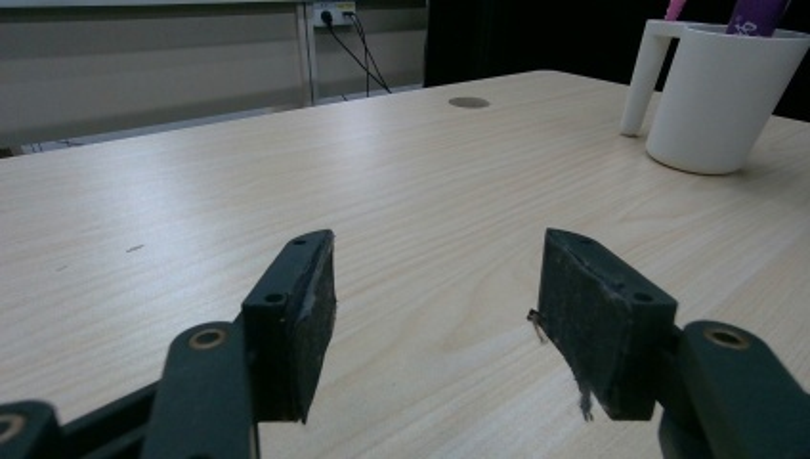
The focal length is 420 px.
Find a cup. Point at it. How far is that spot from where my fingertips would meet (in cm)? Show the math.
Where the fingertips would meet: pixel (440, 257), depth: about 11.4 cm
Cup: pixel (732, 71), depth: about 27.8 cm
Ahead = object depth - fingertip depth = 27.8 - 11.4 = 16.4 cm
Right of the fingertips: about 21.1 cm
Down from the fingertips: about -11.4 cm
Total distance = sqrt(ahead^2 + right^2 + down^2) = sqrt(16.4^2 + 21.1^2 + (-11.4)^2) = 29.1 cm
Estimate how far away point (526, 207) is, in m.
0.271
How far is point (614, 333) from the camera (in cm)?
7.2
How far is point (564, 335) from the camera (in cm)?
9.1
